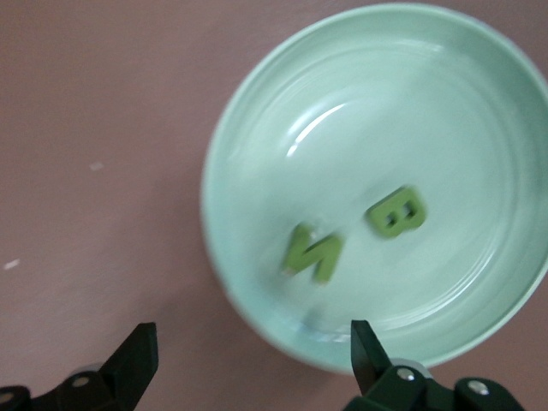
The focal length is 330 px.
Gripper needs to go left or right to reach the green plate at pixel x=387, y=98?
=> right
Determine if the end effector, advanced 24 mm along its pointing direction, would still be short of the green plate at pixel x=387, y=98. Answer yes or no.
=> yes
